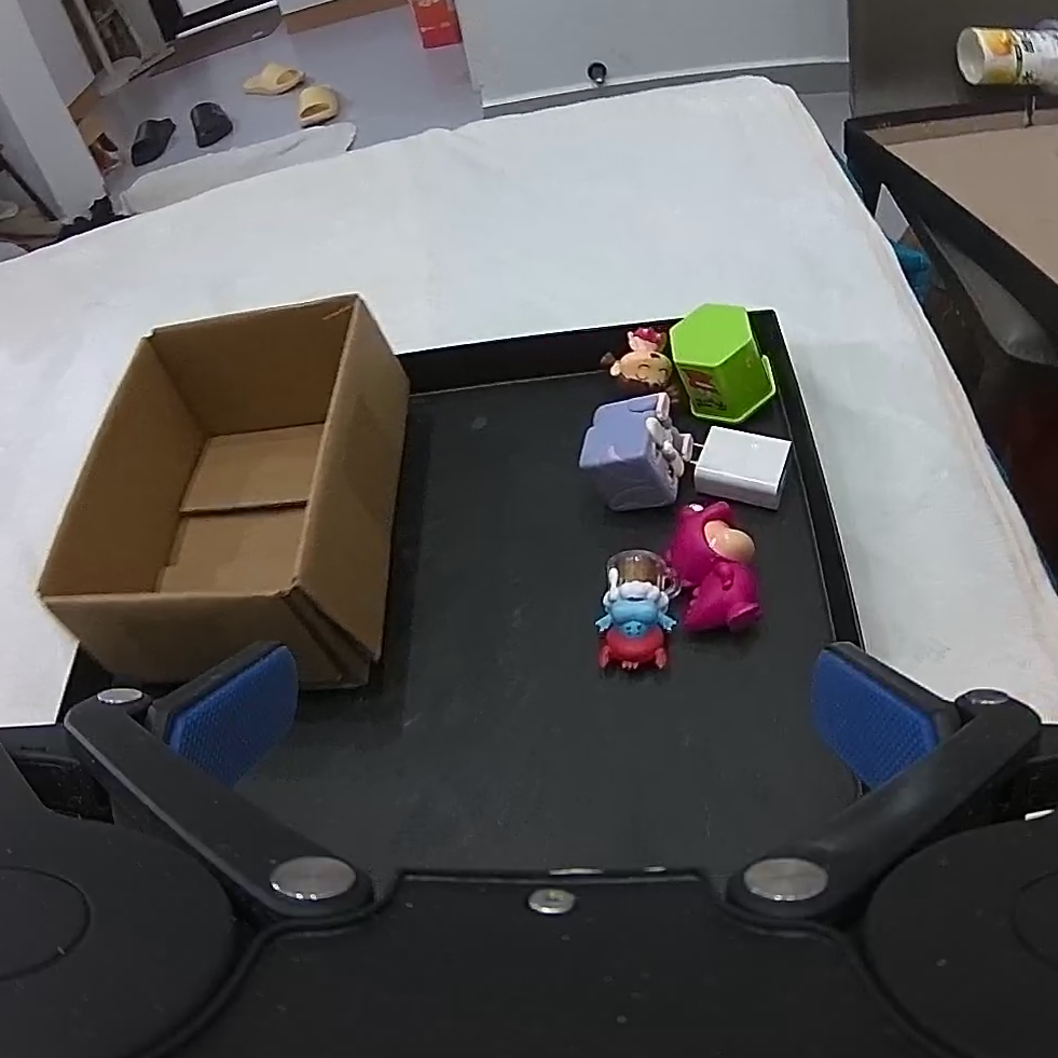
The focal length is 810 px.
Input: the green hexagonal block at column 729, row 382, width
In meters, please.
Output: Somewhere near 0.045 meters.
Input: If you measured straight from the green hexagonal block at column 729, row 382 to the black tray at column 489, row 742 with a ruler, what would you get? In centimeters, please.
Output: Roughly 22.3 centimeters in a straight line.
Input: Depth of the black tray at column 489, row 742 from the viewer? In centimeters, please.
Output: Around 35.3 centimeters.
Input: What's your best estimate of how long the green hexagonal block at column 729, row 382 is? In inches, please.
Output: Roughly 2.7 inches at its longest.
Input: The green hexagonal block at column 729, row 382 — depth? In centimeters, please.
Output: 42.5 centimeters or so.
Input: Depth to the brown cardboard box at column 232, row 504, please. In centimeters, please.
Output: It's 45.7 centimeters away.
